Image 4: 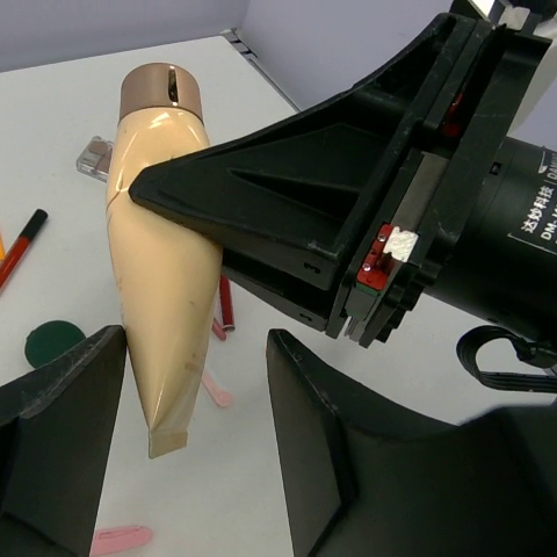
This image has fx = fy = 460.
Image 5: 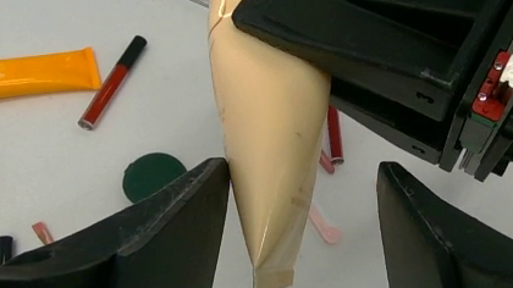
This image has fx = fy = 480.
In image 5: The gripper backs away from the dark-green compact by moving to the right.
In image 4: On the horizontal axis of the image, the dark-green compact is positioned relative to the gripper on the left.
